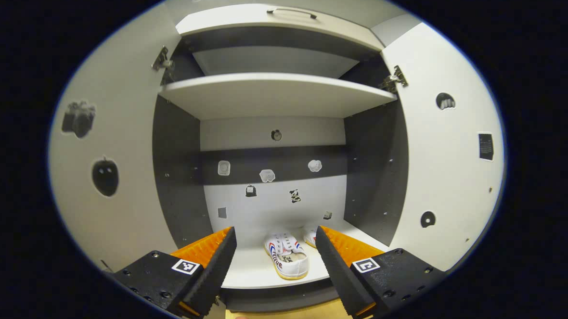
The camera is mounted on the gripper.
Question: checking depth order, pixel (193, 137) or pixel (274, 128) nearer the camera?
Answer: pixel (193, 137)

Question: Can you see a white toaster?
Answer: no

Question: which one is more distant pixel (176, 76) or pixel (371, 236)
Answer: pixel (371, 236)

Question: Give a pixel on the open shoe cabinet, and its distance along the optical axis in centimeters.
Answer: (275, 94), 28.5cm

